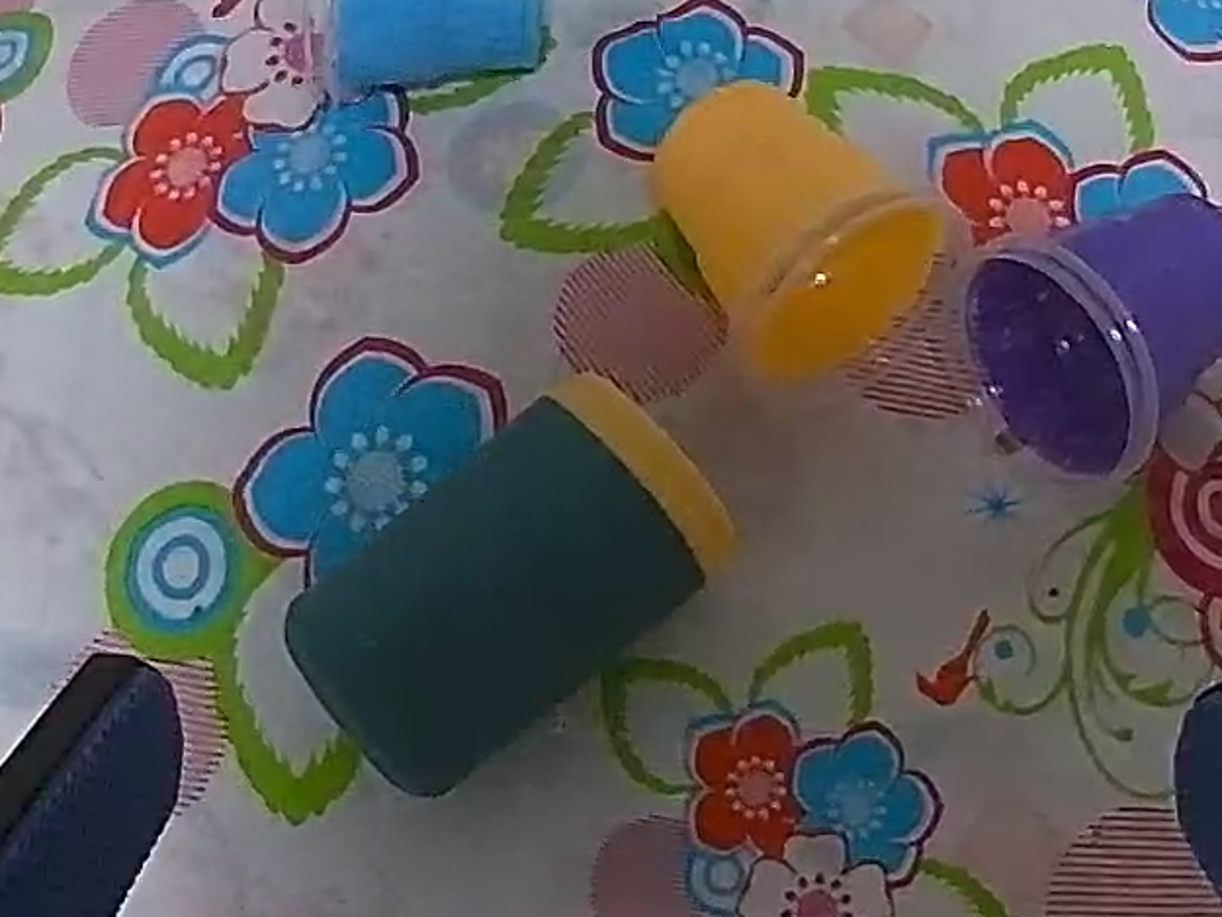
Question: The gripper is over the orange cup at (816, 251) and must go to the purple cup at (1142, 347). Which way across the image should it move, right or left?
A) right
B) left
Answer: A

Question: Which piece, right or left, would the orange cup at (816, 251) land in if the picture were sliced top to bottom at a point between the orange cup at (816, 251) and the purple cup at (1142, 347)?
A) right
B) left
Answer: B

